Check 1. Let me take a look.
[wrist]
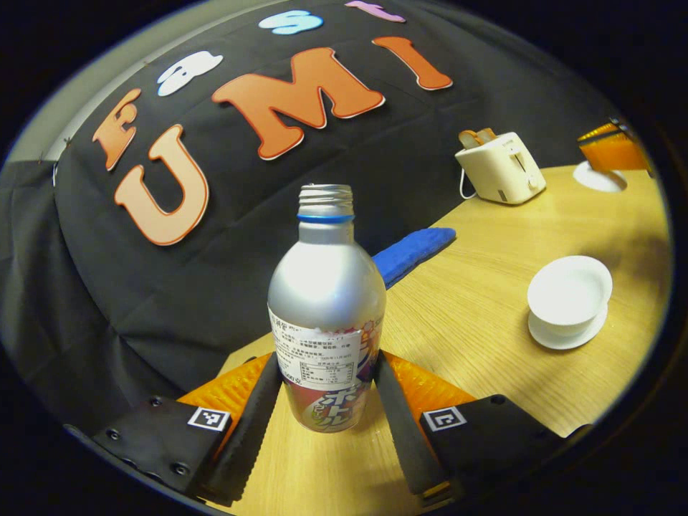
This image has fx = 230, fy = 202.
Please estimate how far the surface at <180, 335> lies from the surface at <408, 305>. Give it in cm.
60.8
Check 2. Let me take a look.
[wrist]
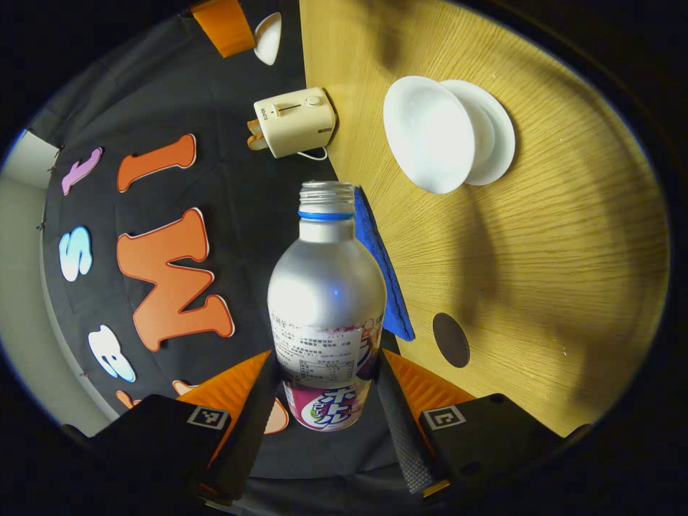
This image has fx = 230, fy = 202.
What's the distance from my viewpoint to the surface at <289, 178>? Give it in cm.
53.8
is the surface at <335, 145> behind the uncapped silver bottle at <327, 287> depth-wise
yes
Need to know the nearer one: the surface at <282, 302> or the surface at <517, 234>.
surface at <282, 302>
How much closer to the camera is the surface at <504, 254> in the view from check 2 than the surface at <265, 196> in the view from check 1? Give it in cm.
31.3
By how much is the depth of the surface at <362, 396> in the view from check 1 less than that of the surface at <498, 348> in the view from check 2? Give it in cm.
4.5
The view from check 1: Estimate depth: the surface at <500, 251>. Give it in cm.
29.4
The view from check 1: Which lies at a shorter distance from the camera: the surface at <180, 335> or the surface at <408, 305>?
surface at <408, 305>
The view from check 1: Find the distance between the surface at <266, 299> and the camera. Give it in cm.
53.3
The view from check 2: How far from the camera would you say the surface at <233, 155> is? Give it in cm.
48.3
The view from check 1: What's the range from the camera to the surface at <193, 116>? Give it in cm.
36.0
